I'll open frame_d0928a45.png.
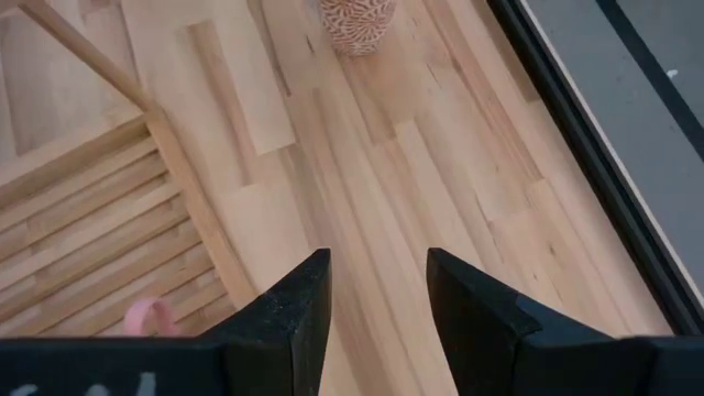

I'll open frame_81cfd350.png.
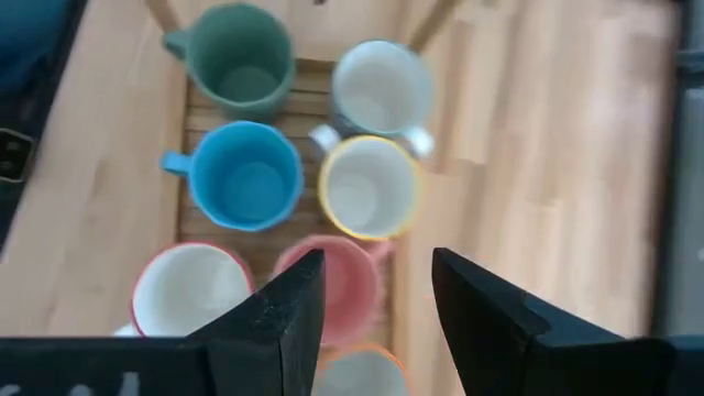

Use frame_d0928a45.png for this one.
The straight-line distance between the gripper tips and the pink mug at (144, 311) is 212 mm.
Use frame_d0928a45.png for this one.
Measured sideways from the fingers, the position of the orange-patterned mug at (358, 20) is 4 mm to the left.
